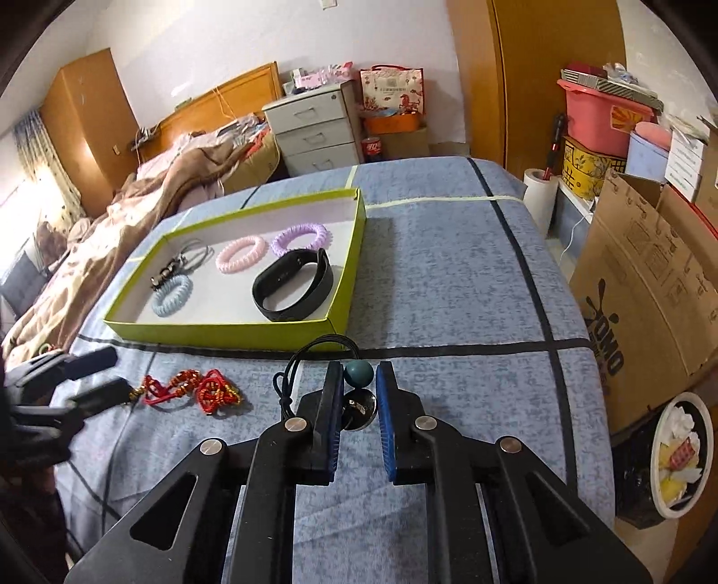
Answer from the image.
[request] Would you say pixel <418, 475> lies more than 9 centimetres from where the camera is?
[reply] No.
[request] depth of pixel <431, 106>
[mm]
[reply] 1303 millimetres.
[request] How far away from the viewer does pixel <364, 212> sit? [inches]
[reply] 10 inches.
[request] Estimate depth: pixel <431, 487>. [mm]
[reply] 56 millimetres.
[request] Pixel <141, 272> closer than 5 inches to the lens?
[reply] No.
